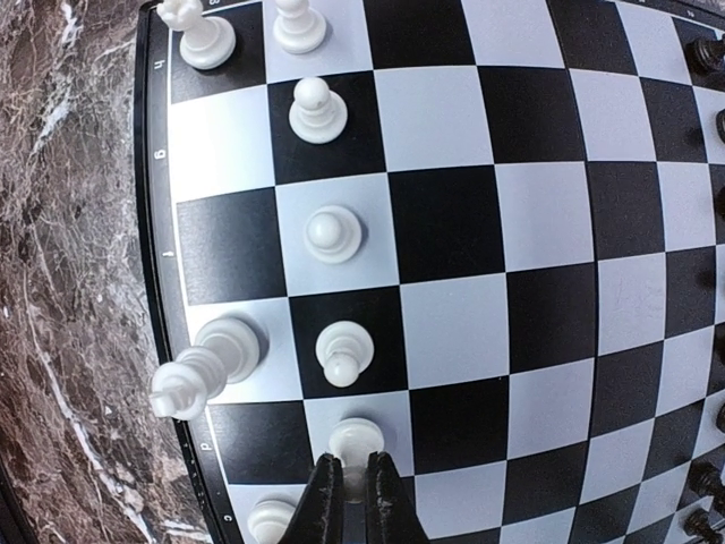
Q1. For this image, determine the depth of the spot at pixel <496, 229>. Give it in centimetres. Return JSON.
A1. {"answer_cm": 10.6}

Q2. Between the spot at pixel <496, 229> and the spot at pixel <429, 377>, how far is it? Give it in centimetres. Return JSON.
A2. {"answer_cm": 4.7}

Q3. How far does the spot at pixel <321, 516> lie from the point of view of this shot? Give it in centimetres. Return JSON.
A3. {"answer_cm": 6.5}

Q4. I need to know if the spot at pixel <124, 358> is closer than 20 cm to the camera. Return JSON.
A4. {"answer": true}

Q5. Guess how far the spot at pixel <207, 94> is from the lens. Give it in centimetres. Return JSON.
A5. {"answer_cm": 10.4}

